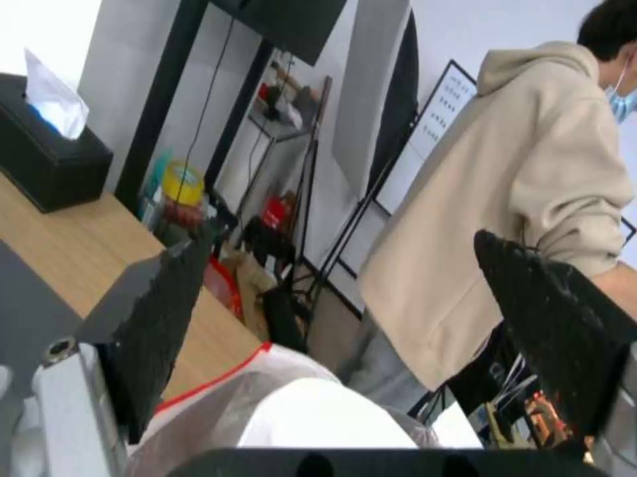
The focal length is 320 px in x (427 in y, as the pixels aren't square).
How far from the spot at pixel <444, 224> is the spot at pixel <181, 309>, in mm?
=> 752
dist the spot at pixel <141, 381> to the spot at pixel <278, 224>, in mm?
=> 2667
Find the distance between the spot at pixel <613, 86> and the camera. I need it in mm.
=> 779
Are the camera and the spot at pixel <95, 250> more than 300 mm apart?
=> yes
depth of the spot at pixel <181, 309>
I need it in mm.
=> 100
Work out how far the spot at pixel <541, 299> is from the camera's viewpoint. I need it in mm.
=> 92
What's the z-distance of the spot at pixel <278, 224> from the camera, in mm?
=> 2727
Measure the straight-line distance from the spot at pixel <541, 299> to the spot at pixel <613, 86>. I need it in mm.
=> 992
